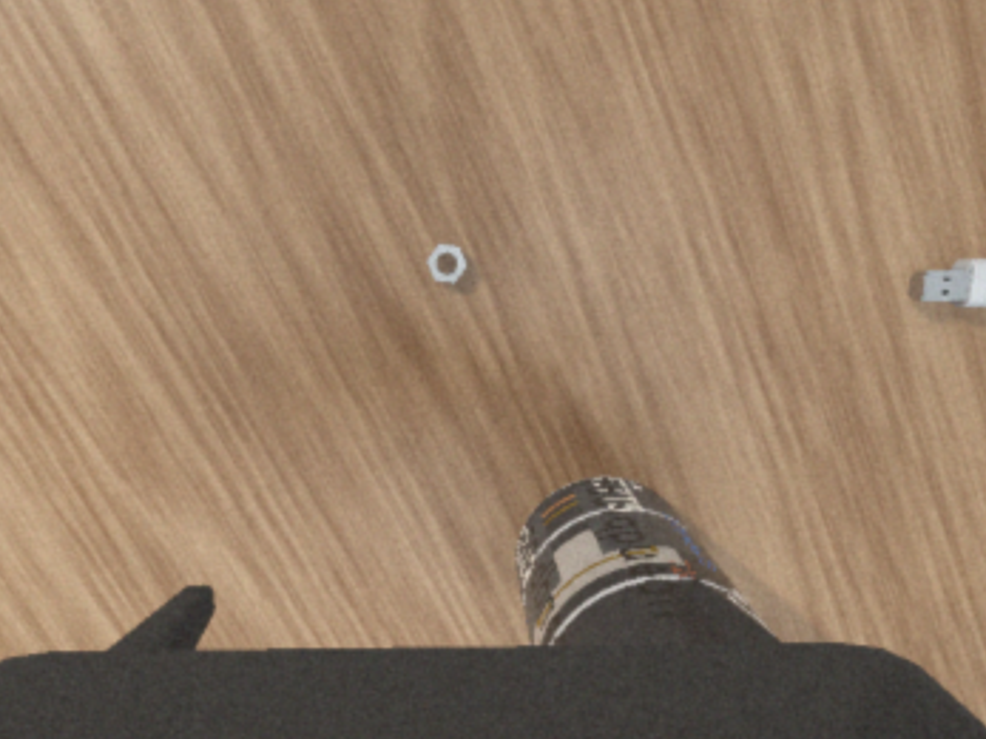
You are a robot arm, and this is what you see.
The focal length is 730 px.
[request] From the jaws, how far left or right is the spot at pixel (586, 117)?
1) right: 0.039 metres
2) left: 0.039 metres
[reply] 1) right: 0.039 metres
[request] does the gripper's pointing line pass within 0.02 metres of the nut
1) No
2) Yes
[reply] 1) No
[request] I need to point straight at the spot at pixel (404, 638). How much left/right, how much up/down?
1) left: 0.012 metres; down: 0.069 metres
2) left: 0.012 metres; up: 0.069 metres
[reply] 1) left: 0.012 metres; down: 0.069 metres
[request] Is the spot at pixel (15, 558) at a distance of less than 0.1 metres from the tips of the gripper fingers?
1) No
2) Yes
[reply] 1) No
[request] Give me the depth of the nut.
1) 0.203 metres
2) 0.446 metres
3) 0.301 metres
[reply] 1) 0.203 metres
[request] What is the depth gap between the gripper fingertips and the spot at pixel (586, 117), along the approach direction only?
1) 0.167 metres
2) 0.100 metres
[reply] 2) 0.100 metres
